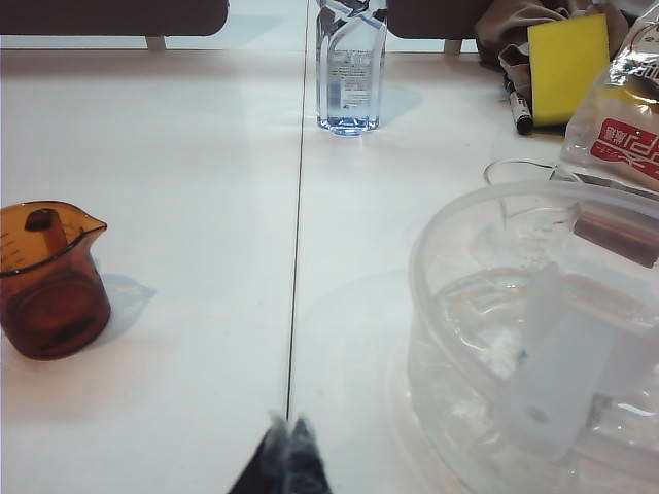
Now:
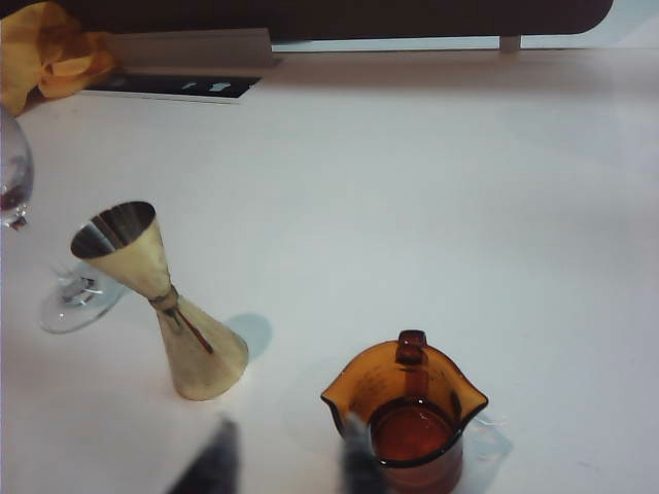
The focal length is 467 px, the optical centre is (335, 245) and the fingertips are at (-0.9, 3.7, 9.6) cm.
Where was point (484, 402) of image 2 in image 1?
[103, 226]
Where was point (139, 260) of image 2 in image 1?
out of view
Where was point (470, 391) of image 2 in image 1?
[92, 221]
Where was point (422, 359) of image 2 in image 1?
[54, 218]
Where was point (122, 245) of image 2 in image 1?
out of view
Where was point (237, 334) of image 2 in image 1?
out of view
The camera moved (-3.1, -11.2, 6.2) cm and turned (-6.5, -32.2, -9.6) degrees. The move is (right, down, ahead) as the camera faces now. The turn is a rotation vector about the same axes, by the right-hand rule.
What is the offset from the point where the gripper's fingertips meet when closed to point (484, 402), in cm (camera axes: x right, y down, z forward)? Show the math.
Match in image 1: (103, 226)
Lens distortion: small
With the camera's turn undone = (103, 226) rotated by (6.5, 32.2, 9.6) degrees = (390, 162)
Disparity in y = 162 - 402 = -240 px
Pixels from centre = 162 - 245 = -83 px
Depth = (focal length * move down - pixels from centre * move ahead) / disparity = (467 * (-11.2) - (-83) * 6.2) / (-240) = (-5230.4 - (-514.6)) / (-240) = -4715.8 / (-240) = 19.6 cm
Right of the camera = (x - centre x) * depth / focal length = (484 - 335) * 19.6 / 467 = 6.3 cm
Down from the camera = (y - centre y) * depth / focal length = (402 - 245) * 19.6 / 467 = 6.6 cm
From the fingertips = (right, down, depth) - fingertips = (6.3, 6.6, 19.6) - (-0.9, 3.7, 9.6) = (7.2, 2.9, 10.0) cm
Is that point where the fingertips would close? no
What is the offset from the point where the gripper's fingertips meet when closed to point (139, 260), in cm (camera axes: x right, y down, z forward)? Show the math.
Match in image 1: out of view, so can't triangulate
Depth by eye ≈ 23.5 cm
Right of the camera = (x - centre x) * depth / focal length = (139 - 335) * 23.5 / 467 = -9.9 cm
Down from the camera = (y - centre y) * depth / focal length = (260 - 245) * 23.5 / 467 = 0.8 cm
From the fingertips = (right, down, depth) - fingertips = (-9.9, 0.8, 23.5) - (-0.9, 3.7, 9.6) = (-9.0, -2.9, 13.9) cm
Is that point where the fingertips would close? no
